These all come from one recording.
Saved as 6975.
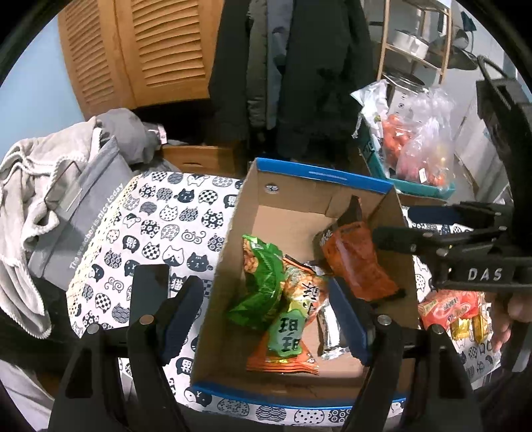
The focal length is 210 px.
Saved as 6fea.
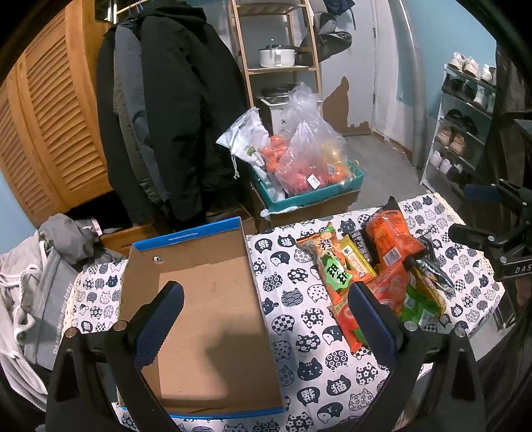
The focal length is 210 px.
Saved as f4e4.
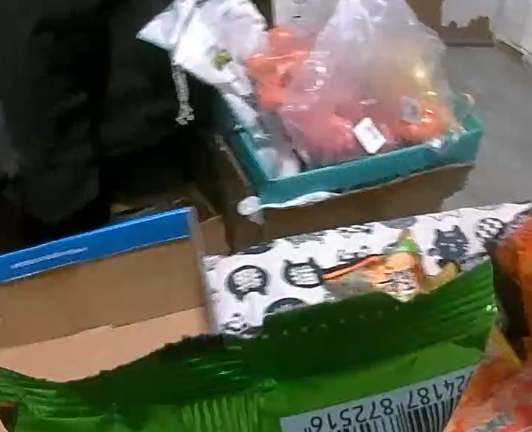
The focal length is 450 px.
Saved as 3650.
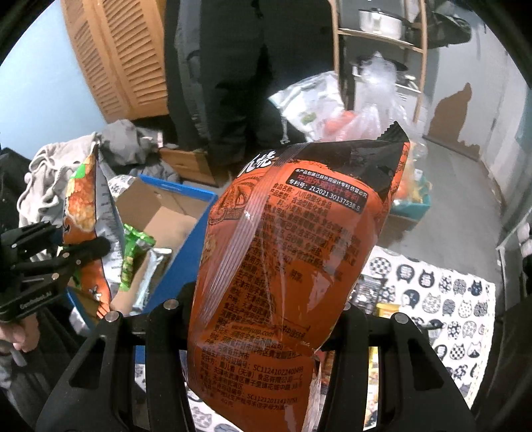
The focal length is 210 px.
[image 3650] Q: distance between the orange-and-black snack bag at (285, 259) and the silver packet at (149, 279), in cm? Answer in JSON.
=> {"value_cm": 36.2}
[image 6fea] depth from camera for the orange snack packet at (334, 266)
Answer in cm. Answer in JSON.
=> {"value_cm": 33.8}
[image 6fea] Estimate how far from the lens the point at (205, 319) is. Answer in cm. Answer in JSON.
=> {"value_cm": 34.0}
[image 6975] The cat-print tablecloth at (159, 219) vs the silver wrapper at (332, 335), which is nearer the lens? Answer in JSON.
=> {"value": "silver wrapper"}
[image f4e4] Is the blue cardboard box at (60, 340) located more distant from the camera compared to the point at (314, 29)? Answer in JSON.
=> {"value": false}
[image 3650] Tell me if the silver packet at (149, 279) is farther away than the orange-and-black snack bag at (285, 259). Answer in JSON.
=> {"value": true}
